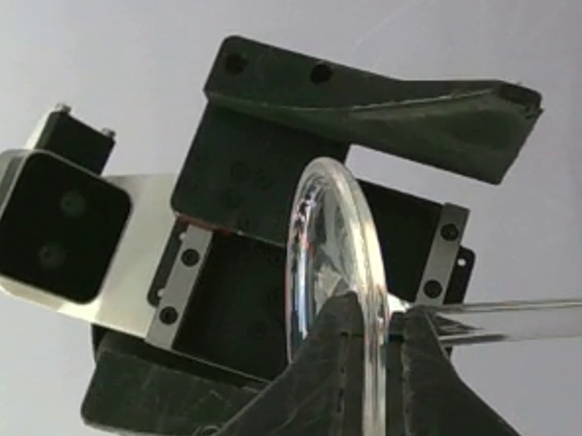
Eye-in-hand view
The point at (x=280, y=266) vs the point at (x=339, y=415): is the first one farther from the camera? yep
Checking: how far is the point at (x=459, y=364) from the point at (x=207, y=348)? 49.7 centimeters
What's farther from the viewpoint: the point at (x=459, y=364) or the point at (x=207, y=348)? the point at (x=459, y=364)
depth of the point at (x=26, y=63) 69.9 centimeters
